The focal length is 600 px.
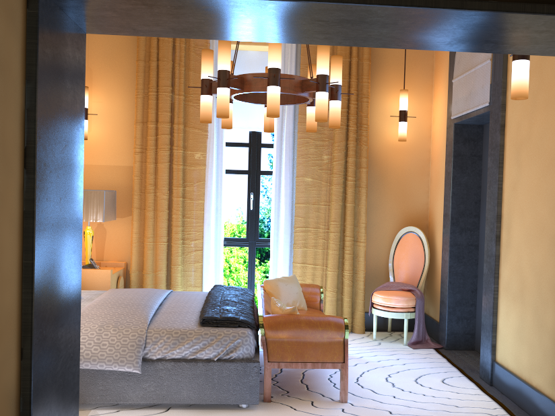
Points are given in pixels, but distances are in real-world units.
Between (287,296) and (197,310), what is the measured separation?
108 centimetres

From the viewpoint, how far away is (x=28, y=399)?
2082 mm

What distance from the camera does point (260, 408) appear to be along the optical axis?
3955mm

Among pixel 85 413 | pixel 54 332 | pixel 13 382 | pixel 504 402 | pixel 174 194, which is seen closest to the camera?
pixel 13 382

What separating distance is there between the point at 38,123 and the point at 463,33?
5.46 feet

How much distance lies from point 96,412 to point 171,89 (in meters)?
3.39

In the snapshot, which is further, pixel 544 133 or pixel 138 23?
pixel 544 133

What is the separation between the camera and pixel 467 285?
565 centimetres

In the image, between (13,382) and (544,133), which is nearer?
(13,382)

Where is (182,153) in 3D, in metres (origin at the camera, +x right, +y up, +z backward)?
(-0.97, 0.56, -6.11)

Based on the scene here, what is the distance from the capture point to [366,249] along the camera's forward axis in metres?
6.22

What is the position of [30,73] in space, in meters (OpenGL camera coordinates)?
(-0.84, 0.46, -2.06)

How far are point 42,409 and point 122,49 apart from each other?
4.77 m

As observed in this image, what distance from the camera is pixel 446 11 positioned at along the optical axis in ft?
7.00

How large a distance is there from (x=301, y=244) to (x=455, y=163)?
1759mm

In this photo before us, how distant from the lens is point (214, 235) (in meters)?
6.26

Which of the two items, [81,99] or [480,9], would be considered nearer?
[480,9]

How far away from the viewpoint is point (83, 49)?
102 inches

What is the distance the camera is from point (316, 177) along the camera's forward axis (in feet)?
20.4

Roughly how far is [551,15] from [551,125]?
1.86 m

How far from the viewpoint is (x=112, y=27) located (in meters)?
2.52

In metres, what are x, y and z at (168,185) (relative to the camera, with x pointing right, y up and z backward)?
(-1.11, 0.23, -6.13)

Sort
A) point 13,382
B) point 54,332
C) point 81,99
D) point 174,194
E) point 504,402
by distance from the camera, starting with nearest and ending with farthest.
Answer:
point 13,382
point 54,332
point 81,99
point 504,402
point 174,194
